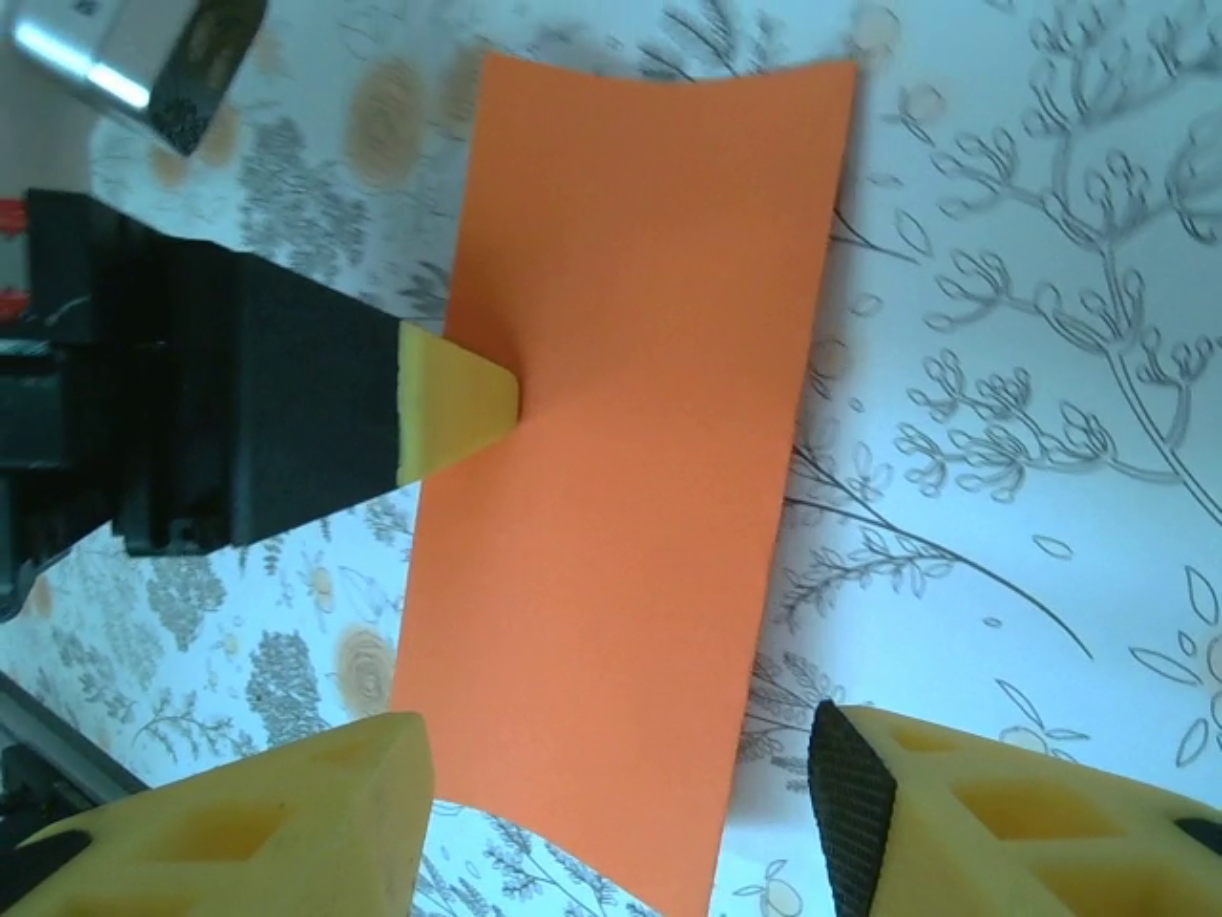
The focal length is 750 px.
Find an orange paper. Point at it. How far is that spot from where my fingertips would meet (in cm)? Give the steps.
Where the fingertips would meet: pixel (626, 742), depth: about 9.3 cm
Orange paper: pixel (646, 220), depth: about 18.2 cm
Forward = object depth - fingertip depth = 18.2 - 9.3 = 8.9 cm
Right of the fingertips: about 0.6 cm
Down from the fingertips: about -9.4 cm
Straight-line distance = sqrt(forward^2 + right^2 + down^2) = sqrt(8.9^2 + 0.6^2 + (-9.4)^2) = 13.0 cm
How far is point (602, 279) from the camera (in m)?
0.187
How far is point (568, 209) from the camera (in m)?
0.190
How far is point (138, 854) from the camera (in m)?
0.059
